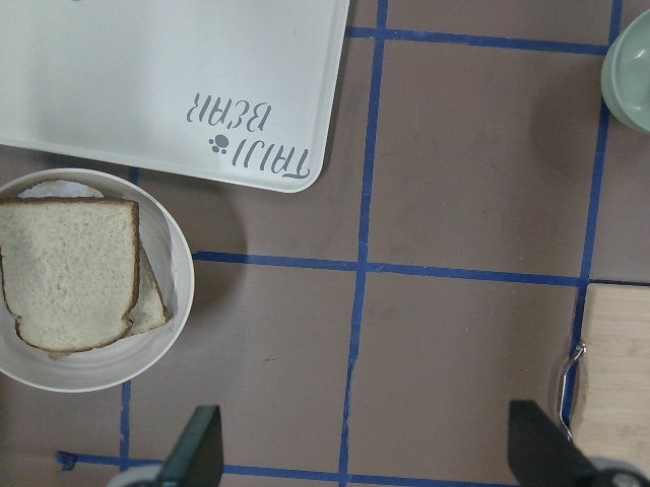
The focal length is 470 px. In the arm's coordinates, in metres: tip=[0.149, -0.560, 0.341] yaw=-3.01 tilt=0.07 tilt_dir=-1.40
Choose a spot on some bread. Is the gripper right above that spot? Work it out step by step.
Bread: pixel (68, 249)
Going straight down, the gripper lands at: (340, 284)
Gap right in the image: about -0.244 m
Gap up in the image: about 0.047 m
Image right, in the arm's axes = (cos(yaw), sin(yaw)) = (cos(-3.01), sin(-3.01)) = (-0.991, -0.131)
Image up, in the arm's axes = (-sin(yaw), cos(yaw)) = (0.131, -0.991)
Move = gap right * image right + gap up * image up = -0.244 * (-0.991, -0.131) + 0.047 * (0.131, -0.991) = (0.248, -0.015) m
Goal = tip + move = (0.149, -0.560) + (0.248, -0.015) = (0.397, -0.575) m
Length of the move = sqrt(0.248^2 + (-0.015)^2) = 0.248 m
Lined up (within 0.02 m)? 0.248 >= 0.02, so no
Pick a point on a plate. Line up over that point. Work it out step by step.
Plate: pixel (98, 369)
Going straight down, the gripper lands at: (340, 284)
Gap right in the image: about -0.254 m
Gap up in the image: about -0.081 m
Image right, in the arm's axes = (cos(yaw), sin(yaw)) = (cos(-3.01), sin(-3.01)) = (-0.991, -0.131)
Image up, in the arm's axes = (-sin(yaw), cos(yaw)) = (0.131, -0.991)
Move = gap right * image right + gap up * image up = -0.254 * (-0.991, -0.131) + (-0.081) * (0.131, -0.991) = (0.241, 0.114) m
Goal = tip + move = (0.149, -0.560) + (0.241, 0.114) = (0.390, -0.446) m
Length of the move = sqrt(0.241^2 + 0.114^2) = 0.267 m
Lined up already (within 0.02 m)? 0.267 >= 0.02, so no
